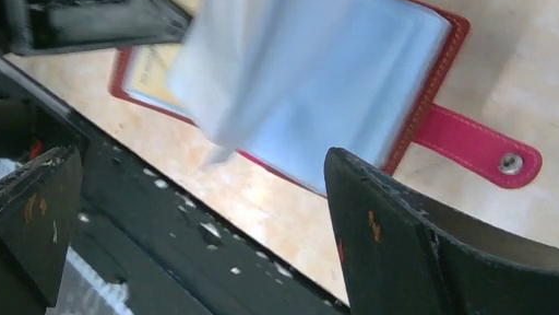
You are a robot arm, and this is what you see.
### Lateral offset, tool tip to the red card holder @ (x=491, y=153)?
Maybe 0.125 metres to the right.

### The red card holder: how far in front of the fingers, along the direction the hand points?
0.029 metres or so.

